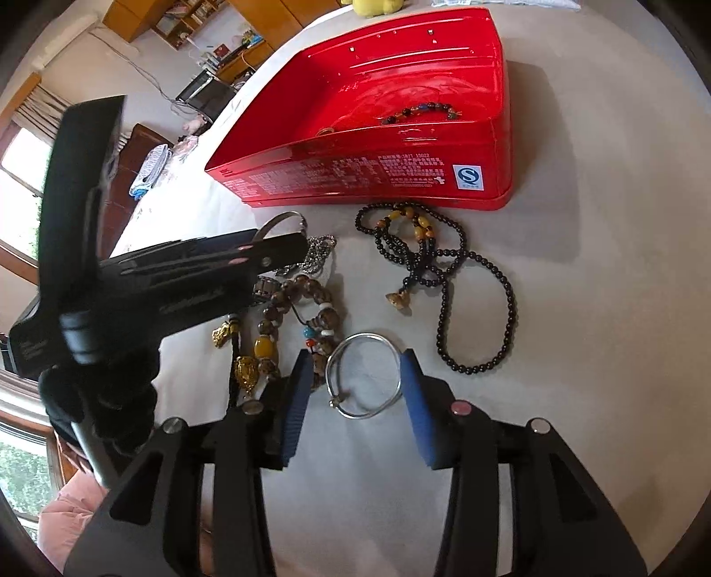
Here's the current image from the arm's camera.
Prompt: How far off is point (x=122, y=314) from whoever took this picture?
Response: 0.066 m.

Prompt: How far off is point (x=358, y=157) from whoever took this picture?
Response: 0.141 m.

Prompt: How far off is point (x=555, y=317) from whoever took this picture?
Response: 0.111 m.

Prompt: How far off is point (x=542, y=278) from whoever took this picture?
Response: 0.119 m.

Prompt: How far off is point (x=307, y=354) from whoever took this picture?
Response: 0.110 m.

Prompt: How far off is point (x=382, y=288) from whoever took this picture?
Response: 0.161 m.

